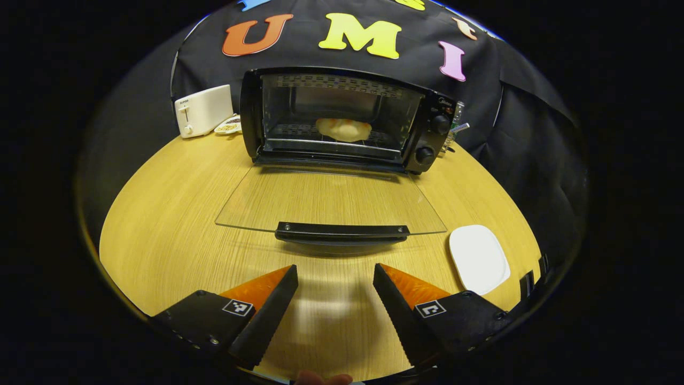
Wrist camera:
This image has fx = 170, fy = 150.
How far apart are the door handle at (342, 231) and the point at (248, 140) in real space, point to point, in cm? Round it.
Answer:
About 21 centimetres.
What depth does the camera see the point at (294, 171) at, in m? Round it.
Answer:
0.27 metres or so.
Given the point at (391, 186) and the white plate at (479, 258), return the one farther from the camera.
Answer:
The point at (391, 186).
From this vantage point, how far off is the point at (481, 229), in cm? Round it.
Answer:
Close to 21 centimetres.
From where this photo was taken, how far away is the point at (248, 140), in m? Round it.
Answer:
About 0.23 metres.
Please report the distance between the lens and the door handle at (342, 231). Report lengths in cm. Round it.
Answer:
The door handle at (342, 231) sits about 16 centimetres away.
